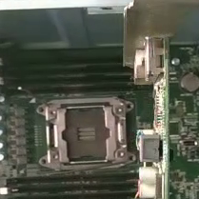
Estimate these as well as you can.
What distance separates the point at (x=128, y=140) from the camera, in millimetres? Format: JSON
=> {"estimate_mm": 400}
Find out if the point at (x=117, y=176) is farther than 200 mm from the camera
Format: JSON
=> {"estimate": true}
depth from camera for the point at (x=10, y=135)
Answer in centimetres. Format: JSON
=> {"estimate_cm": 40.8}
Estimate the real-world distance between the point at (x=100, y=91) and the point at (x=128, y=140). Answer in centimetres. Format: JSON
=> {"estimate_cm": 6.0}
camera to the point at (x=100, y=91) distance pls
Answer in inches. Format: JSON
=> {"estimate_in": 16.0}
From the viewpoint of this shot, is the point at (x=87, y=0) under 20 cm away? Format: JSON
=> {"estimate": false}
